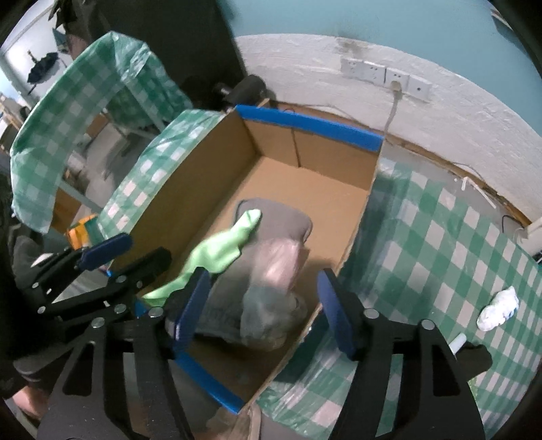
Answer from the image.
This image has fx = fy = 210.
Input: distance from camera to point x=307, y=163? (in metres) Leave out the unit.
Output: 0.320
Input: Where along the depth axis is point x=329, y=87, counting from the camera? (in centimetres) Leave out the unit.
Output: 71.4
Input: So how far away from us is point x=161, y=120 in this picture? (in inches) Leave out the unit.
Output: 21.7
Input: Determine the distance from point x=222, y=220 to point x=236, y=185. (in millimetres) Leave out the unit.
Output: 69
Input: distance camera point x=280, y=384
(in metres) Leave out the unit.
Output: 0.198
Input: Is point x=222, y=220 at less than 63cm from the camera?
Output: yes
